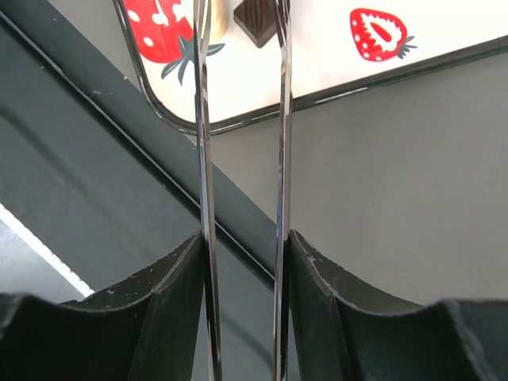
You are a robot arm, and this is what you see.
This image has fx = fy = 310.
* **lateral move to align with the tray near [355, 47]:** right by 6.9 centimetres
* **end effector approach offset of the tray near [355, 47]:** 11.8 centimetres
